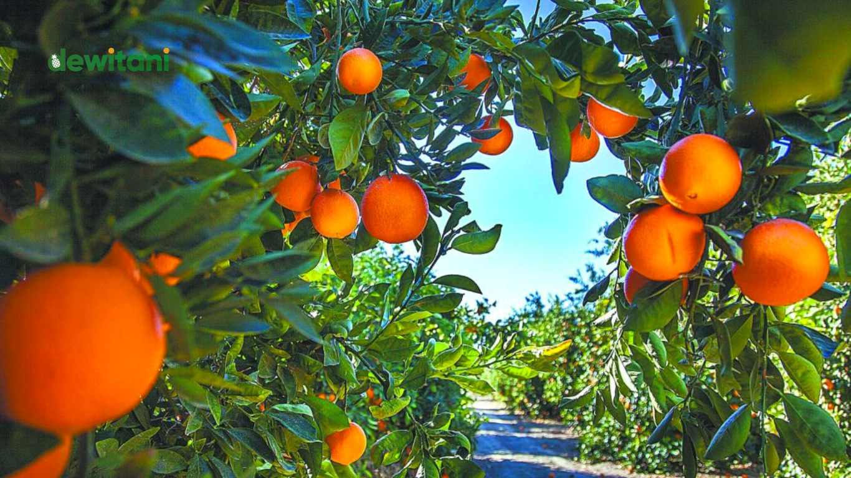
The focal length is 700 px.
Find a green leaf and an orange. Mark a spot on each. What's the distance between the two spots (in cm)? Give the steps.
Green leaf: at (132, 125), depth ≈ 36.8 cm
Orange: at (781, 262), depth ≈ 61.4 cm
Offset across the image ≈ 47.3 cm
Depth offset = 61.4 − 36.8 = 24.6 cm
Total distance = √(offset across the image² + depth offset²) = √(47.3² + 24.6²) = 53.3 cm
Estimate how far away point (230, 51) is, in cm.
38.2
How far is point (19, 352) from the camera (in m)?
0.348
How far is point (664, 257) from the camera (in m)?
0.635
